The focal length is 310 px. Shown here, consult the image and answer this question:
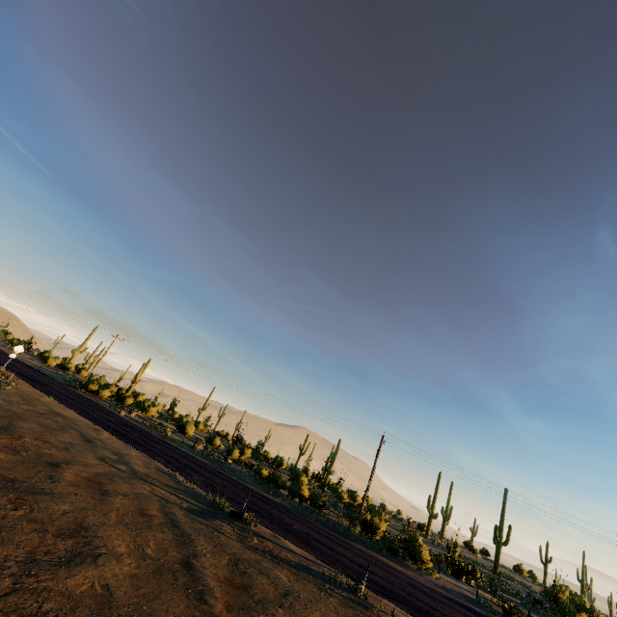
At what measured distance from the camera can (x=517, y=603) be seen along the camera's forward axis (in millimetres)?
26938

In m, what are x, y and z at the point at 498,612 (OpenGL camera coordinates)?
(12.28, -19.61, -19.89)

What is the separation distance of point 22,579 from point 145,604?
243cm

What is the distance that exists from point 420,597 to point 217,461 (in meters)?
20.2

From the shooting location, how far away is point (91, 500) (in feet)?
34.2

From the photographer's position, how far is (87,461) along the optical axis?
14.0 meters

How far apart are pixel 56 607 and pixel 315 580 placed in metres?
9.30

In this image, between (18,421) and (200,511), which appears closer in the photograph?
(200,511)

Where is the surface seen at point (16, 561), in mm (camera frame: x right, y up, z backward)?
(-5949, -5162, -6293)

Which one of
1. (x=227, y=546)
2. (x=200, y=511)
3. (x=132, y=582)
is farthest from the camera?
(x=200, y=511)

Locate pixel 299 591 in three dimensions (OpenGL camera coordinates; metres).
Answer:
(-0.31, -9.57, -10.43)

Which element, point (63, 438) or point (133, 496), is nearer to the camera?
point (133, 496)

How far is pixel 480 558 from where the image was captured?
58875 millimetres

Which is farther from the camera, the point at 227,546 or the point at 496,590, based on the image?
the point at 496,590

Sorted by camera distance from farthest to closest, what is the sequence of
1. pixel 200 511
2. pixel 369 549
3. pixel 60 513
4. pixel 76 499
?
pixel 369 549
pixel 200 511
pixel 76 499
pixel 60 513

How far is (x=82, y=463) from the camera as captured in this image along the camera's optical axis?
13.5 meters

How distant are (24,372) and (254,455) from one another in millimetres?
33679

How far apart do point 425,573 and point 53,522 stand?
76.9 ft

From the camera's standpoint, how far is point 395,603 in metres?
13.1

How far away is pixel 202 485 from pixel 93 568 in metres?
12.2

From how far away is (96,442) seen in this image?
58.2 ft

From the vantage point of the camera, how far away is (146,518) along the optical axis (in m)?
10.9

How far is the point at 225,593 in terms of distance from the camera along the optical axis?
8.52 meters
